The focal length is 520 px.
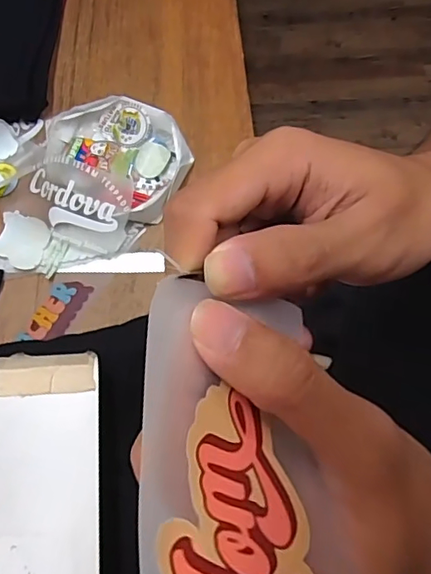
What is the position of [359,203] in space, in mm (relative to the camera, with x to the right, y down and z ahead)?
(48, -29, 178)

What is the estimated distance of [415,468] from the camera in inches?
6.35

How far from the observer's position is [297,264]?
0.504 feet

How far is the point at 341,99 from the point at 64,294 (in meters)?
1.322

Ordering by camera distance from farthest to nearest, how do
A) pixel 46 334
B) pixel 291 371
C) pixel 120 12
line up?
pixel 120 12
pixel 46 334
pixel 291 371

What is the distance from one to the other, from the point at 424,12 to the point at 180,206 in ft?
6.661

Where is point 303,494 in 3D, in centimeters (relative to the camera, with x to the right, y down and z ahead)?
(2.3, 5.4, 15.5)

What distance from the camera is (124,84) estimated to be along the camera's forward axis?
0.747 m

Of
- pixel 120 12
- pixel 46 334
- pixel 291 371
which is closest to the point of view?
pixel 291 371

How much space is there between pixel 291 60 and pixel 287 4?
229 mm

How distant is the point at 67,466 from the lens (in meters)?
0.468

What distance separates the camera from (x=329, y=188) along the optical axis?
177 mm

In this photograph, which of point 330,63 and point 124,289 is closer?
point 124,289

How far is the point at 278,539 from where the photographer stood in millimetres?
142

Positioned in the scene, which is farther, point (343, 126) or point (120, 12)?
point (343, 126)

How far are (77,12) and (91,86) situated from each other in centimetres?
15.4

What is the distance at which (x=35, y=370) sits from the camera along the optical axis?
18.92 inches

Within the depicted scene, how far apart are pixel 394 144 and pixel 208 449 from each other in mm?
1667

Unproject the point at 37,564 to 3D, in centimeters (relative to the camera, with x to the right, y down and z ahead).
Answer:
(-14.5, 21.8, 44.5)

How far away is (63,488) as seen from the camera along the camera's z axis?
46.5 cm

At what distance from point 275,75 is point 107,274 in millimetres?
1242

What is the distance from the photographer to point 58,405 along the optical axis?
0.475m

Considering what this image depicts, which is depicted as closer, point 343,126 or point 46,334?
point 46,334
